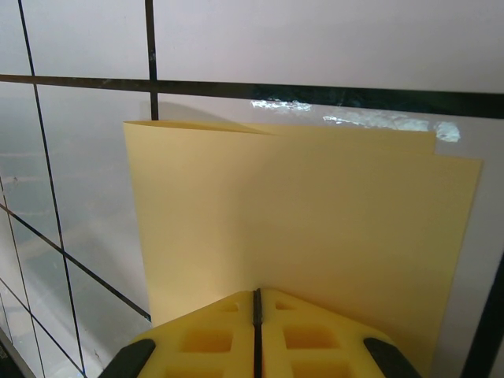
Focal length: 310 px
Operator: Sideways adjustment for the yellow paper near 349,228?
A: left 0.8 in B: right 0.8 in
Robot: B
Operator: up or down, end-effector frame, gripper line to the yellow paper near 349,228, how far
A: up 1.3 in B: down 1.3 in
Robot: A
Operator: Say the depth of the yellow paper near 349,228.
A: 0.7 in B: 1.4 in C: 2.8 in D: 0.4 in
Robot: C
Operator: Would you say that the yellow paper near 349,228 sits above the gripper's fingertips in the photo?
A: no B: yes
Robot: B
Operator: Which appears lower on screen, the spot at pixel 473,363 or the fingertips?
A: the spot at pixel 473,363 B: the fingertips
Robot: A
